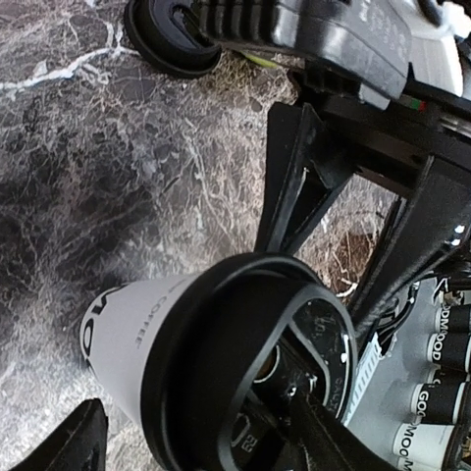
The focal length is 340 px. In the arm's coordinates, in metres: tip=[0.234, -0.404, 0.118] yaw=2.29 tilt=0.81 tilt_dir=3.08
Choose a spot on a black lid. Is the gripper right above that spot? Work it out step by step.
Black lid: pixel (162, 28)
Where the gripper would land: (198, 415)
Gap right in the picture ≈ 0.039 m, ignoring height (the point only appears left of the landing spot because of the viewpoint)
Gap up in the picture ≈ 0.214 m
Picture right, in the arm's axes = (cos(yaw), sin(yaw)) = (cos(2.29), sin(2.29)) = (-0.659, 0.752)
Picture up, in the arm's axes = (-sin(yaw), cos(yaw)) = (-0.752, -0.659)
Move = gap right * picture right + gap up * picture up = 0.039 * (-0.659, 0.752) + 0.214 * (-0.752, -0.659) = (-0.187, -0.112) m
Goal = tip + move = (0.234, -0.404) + (-0.187, -0.112) = (0.047, -0.516) m
Length of the move = sqrt((-0.187)^2 + (-0.112)^2) = 0.218 m
Lined up (within 0.02 m)? 0.218 >= 0.02, so no
